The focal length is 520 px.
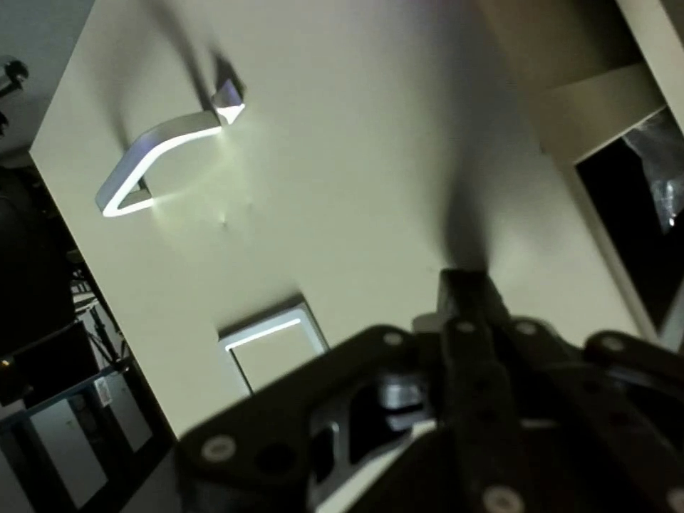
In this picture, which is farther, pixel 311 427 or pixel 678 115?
pixel 678 115

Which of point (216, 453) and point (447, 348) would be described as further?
point (447, 348)

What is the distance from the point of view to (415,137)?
176 mm

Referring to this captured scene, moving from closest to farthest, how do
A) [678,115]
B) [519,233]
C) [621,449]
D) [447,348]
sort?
1. [621,449]
2. [447,348]
3. [519,233]
4. [678,115]

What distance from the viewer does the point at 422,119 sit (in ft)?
0.567

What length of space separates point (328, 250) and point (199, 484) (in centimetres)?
14.2

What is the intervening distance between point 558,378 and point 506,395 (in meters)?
0.013

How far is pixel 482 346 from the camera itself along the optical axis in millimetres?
117

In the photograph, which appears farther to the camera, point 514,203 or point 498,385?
point 514,203

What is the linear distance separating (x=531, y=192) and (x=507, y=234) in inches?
0.61

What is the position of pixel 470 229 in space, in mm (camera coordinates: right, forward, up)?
(42, 171, 9)

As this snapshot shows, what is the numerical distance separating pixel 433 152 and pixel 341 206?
0.046 m

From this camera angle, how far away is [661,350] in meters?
0.115

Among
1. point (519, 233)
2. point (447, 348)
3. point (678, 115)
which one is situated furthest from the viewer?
point (678, 115)

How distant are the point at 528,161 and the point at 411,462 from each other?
0.102 m

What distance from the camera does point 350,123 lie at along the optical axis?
19.2 centimetres

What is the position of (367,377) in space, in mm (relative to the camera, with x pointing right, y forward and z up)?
(5, 106, -25)

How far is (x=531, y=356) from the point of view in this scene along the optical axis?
4.47 inches

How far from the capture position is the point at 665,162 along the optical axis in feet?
0.872

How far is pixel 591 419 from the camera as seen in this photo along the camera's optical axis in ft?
0.284

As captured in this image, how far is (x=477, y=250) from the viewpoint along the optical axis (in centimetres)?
17.1

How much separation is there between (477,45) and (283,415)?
0.122m

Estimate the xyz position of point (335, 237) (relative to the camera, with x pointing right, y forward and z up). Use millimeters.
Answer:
(-2, 211, 8)
